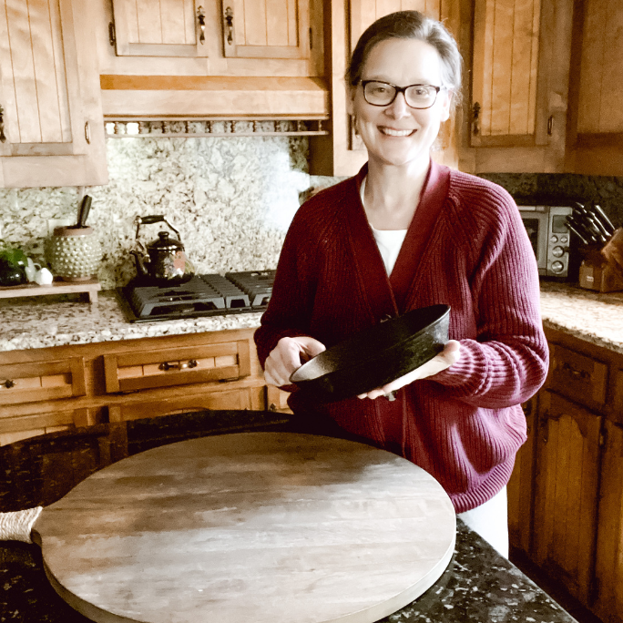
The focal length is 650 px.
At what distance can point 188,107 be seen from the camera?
2.18 meters

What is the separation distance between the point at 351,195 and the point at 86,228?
1.44 meters

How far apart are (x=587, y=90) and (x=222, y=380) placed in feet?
5.20

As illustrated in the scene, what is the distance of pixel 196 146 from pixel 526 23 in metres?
1.30

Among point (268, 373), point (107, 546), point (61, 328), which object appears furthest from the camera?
point (61, 328)

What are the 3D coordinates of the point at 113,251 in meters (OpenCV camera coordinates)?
(-0.79, -0.24, 2.58)

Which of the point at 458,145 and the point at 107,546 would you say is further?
the point at 458,145

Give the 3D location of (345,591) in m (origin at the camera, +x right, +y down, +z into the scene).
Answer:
(0.03, 0.29, 0.66)

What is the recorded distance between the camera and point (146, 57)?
7.06ft

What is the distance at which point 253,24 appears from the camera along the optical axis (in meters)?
2.23

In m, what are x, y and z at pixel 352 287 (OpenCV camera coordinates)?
(0.08, -0.04, 1.17)

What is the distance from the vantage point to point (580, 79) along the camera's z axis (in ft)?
7.32

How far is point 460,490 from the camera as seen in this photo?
112 centimetres

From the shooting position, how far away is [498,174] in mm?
2912

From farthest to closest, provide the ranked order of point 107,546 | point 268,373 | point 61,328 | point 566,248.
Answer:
point 566,248
point 61,328
point 268,373
point 107,546

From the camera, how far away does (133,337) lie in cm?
205

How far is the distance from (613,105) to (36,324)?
1995 mm

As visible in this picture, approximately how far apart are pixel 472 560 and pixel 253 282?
1828 millimetres

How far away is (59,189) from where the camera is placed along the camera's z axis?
8.00ft

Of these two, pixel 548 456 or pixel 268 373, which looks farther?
pixel 548 456

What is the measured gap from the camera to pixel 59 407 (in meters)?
2.05

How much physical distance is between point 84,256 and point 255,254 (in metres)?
0.73
